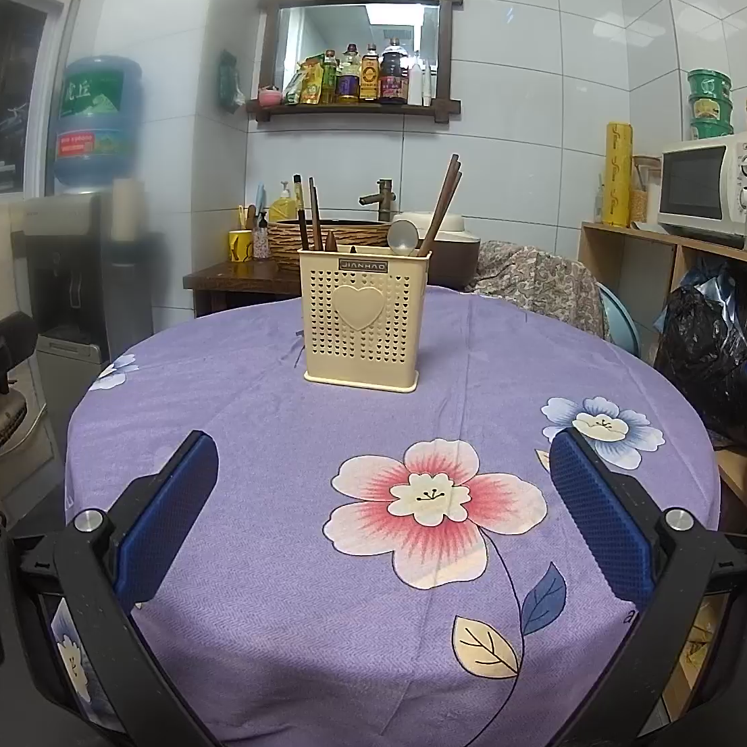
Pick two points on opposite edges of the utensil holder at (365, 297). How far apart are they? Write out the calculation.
Actual size ≈ 13.2 cm
Opposite edges: (302, 311), (420, 322)
Size in the image = √((420 − 302)² + (322 − 311)²) = 119 px
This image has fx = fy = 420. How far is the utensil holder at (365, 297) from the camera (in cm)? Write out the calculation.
Distance from the camera = focal length × actual size / size in the image = 420 × 13.2 / 119 = 46.6 cm
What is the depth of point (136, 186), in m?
0.91
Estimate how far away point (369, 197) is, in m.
1.33
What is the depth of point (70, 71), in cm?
76.7
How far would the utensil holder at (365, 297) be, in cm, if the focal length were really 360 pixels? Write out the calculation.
Distance from the camera = focal length × actual size / size in the image = 360 × 13.2 / 119 = 39.9 cm
